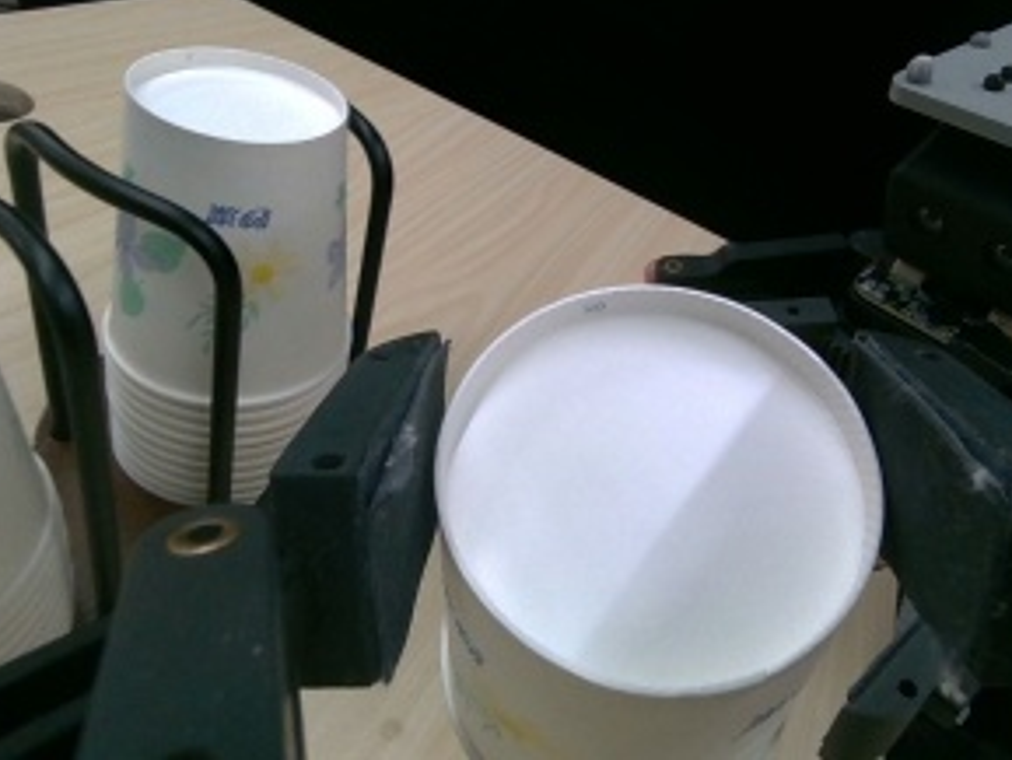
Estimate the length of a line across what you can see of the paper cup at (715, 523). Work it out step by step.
Physical span: about 4.7 cm
Opposite edges: (442, 523), (880, 523)
Span in the image = 880 - 442 = 438 px
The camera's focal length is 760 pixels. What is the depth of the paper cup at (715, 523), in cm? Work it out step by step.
Depth = focal length * physical span / span in the image = 760 * 4.7 / 438 = 8.2 cm
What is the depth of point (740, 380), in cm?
9.2
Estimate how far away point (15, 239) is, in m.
0.149
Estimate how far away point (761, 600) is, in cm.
7.9
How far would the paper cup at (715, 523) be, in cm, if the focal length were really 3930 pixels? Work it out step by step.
Depth = focal length * physical span / span in the image = 3930 * 4.7 / 438 = 42.2 cm
